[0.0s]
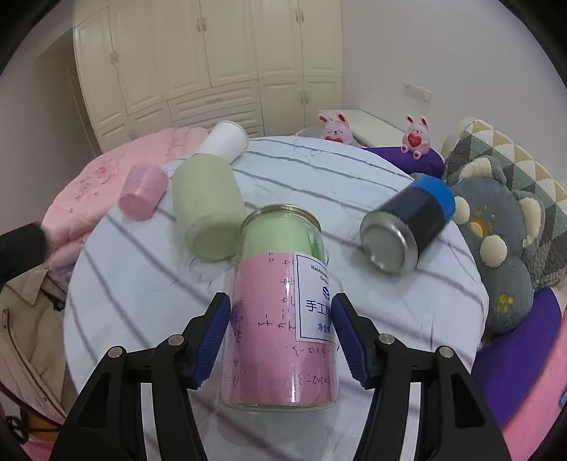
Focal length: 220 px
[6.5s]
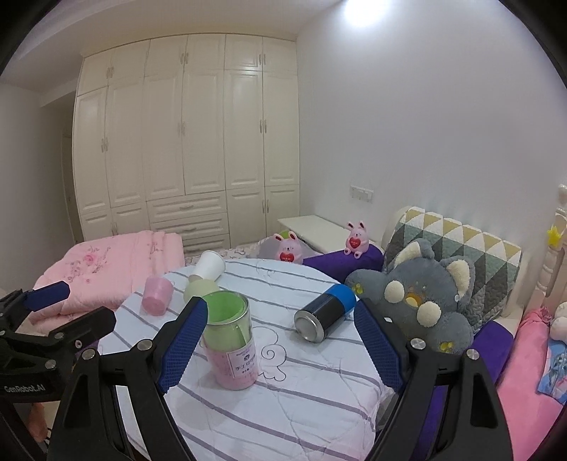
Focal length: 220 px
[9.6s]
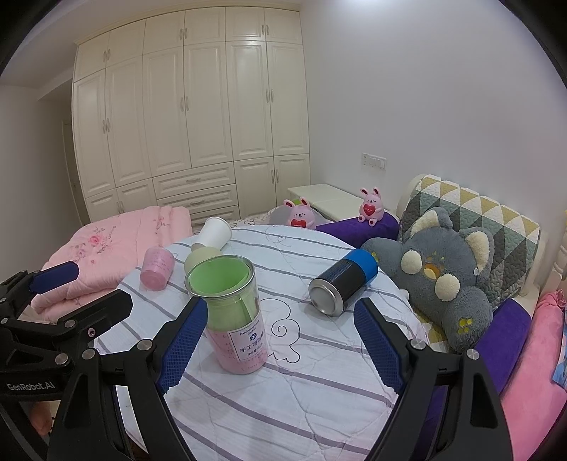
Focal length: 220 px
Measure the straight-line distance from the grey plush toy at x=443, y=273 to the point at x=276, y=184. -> 71.6 inches
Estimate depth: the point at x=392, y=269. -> 30.1 inches
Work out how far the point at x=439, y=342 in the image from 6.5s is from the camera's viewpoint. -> 19.9 inches
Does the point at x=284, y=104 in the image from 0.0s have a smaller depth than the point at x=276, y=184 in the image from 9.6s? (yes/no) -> Yes
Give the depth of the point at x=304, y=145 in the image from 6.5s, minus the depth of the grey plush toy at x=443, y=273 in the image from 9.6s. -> 57.0 inches
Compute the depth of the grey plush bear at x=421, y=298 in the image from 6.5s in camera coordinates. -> 25.8 inches
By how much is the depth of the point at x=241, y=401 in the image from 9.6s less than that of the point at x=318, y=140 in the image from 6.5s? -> 63.1 inches
